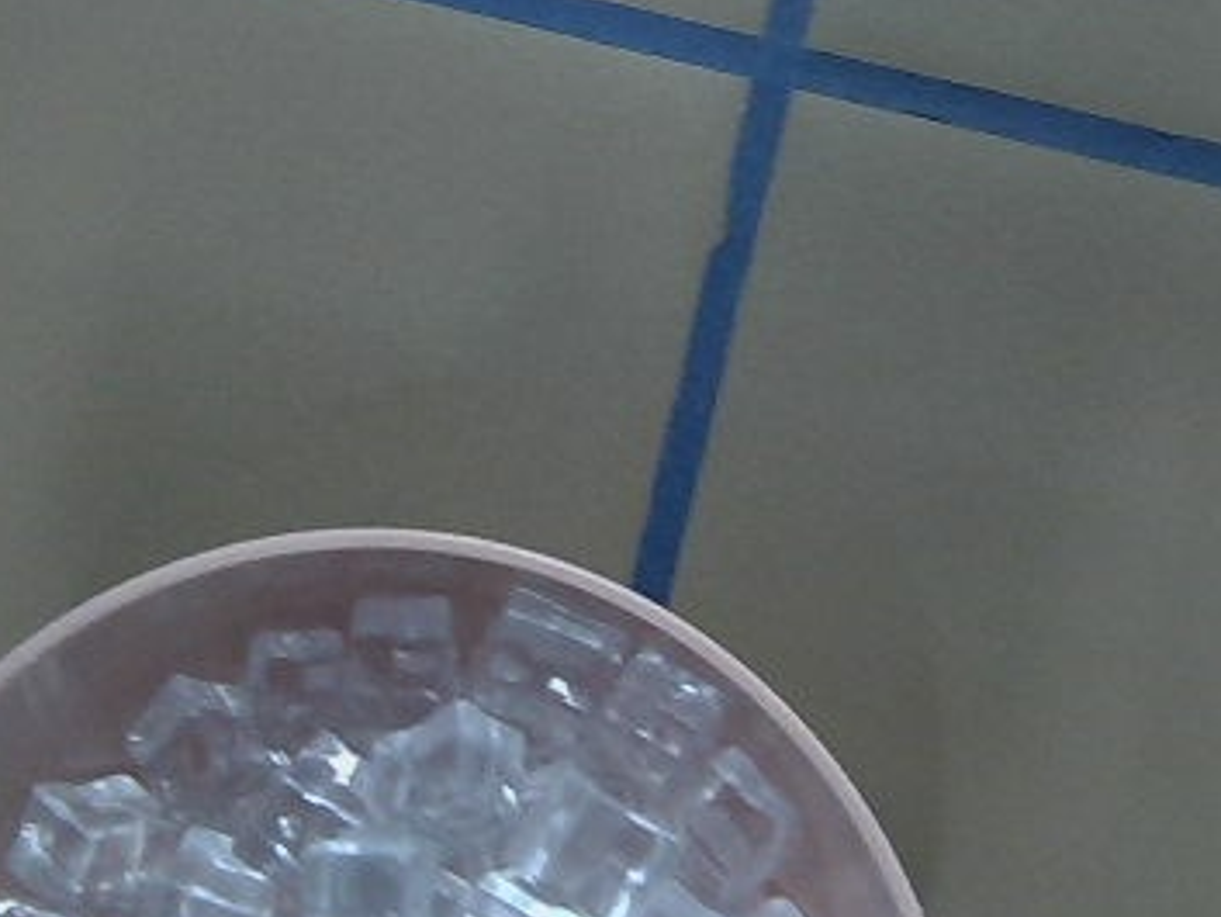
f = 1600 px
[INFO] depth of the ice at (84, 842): 32 centimeters
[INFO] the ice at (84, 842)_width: 3 centimeters
